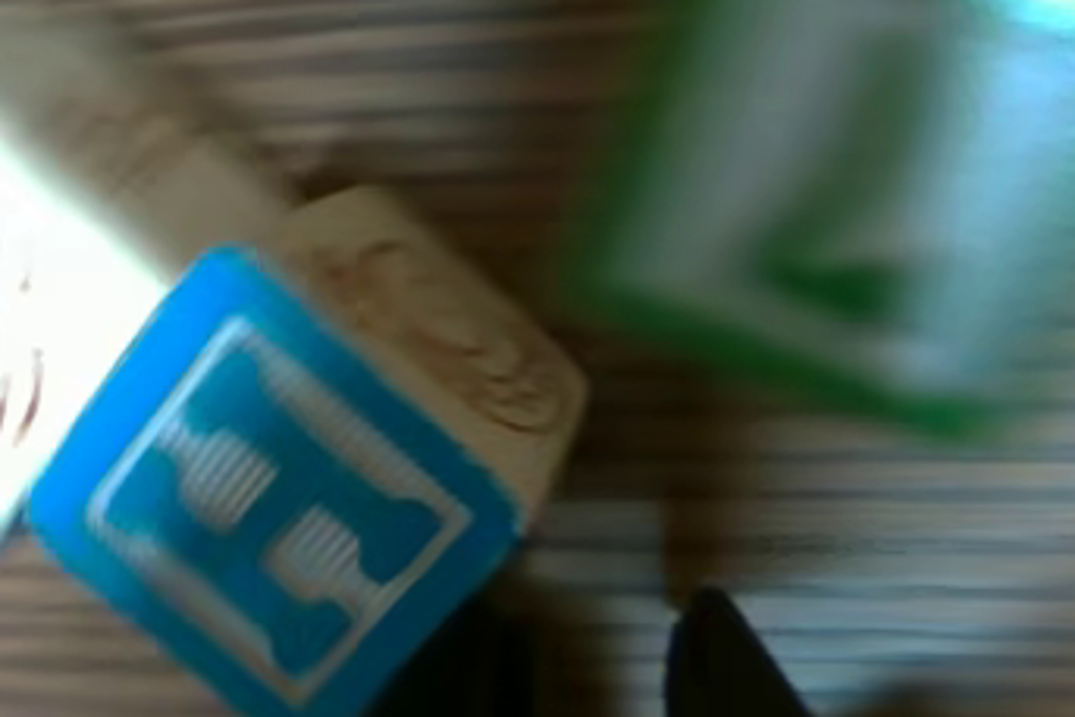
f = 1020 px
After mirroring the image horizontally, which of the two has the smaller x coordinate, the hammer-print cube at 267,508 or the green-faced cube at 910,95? the green-faced cube
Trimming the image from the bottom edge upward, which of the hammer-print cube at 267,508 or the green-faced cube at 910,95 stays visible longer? the green-faced cube
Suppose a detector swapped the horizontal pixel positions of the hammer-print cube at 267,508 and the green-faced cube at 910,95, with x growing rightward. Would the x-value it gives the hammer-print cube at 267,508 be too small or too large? too large
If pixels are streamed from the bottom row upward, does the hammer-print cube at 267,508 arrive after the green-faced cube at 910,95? no
